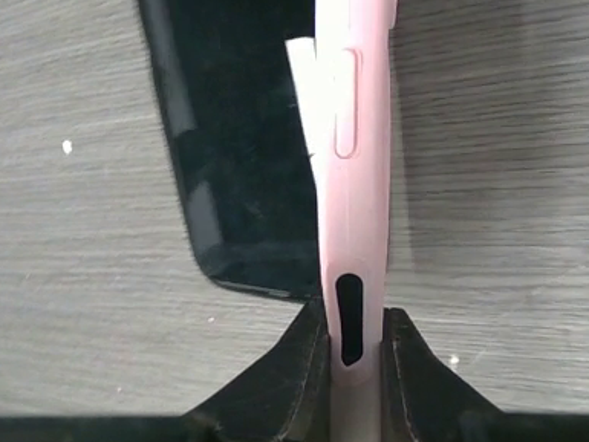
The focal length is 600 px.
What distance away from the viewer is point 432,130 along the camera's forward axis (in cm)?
18.5

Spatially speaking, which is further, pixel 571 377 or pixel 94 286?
pixel 94 286

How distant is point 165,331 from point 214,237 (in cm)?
7.9

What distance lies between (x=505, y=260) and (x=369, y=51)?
0.376 ft

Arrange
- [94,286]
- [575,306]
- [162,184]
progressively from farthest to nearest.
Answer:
[94,286], [162,184], [575,306]

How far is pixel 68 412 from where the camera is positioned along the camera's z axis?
36.4 cm

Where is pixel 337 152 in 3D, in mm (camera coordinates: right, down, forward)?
(7, -12, 102)

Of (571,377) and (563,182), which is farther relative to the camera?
(571,377)

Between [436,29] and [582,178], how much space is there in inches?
2.39

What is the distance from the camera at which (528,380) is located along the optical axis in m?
0.203

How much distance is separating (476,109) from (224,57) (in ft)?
0.270

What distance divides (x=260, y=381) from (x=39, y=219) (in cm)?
24.0

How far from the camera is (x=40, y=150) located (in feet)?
0.917

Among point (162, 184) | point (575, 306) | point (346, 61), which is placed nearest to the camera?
point (346, 61)

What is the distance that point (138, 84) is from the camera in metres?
0.237

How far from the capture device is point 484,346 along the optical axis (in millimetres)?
206

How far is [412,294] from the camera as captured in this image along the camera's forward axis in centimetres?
21.3

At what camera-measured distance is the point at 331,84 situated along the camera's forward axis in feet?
0.326

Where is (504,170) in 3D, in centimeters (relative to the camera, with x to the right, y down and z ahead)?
(6.4, -1.6, 17.8)

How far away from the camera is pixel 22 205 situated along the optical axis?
303 millimetres

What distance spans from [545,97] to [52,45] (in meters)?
0.189

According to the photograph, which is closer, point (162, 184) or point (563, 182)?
point (563, 182)

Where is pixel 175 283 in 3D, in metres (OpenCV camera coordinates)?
(-0.052, 0.028, 0.272)
